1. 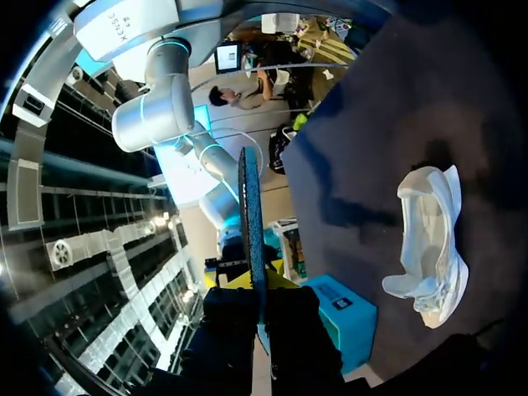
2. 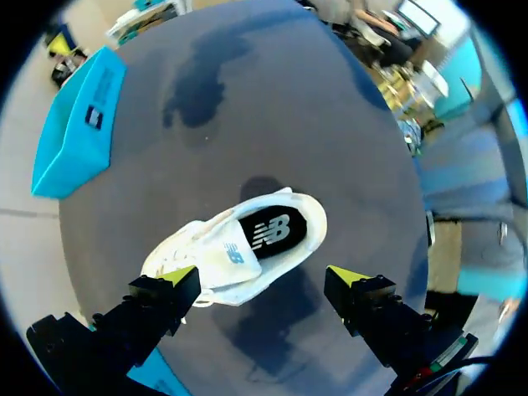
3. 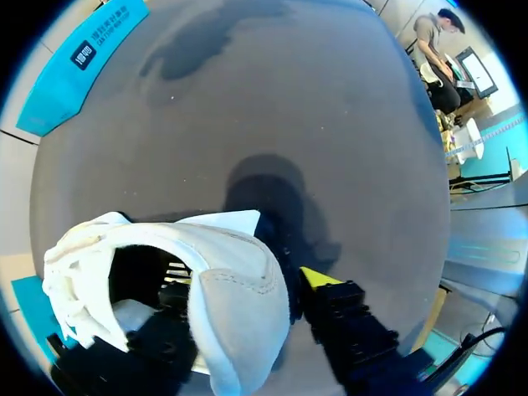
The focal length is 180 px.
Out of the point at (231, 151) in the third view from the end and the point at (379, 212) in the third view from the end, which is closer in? point at (379, 212) in the third view from the end
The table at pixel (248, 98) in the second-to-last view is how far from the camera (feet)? 1.0
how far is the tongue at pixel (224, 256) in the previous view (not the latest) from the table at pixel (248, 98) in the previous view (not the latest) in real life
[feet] 0.9
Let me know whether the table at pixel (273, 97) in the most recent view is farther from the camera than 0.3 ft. Yes.
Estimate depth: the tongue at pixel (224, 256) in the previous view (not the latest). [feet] 0.5
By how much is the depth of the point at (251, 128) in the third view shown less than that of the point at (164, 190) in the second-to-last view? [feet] 0.4
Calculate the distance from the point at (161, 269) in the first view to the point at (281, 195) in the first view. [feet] 17.3
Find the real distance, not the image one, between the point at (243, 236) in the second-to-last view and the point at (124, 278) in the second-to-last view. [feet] 1.0
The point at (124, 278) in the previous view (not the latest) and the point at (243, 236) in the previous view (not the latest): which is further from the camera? point at (124, 278) in the previous view (not the latest)
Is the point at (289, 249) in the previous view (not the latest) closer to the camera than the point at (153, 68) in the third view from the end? Yes.
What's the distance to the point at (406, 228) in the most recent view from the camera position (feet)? 0.5
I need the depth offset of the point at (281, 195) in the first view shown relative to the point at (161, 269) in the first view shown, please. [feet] -8.7
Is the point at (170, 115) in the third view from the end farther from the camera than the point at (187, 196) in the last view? Yes.
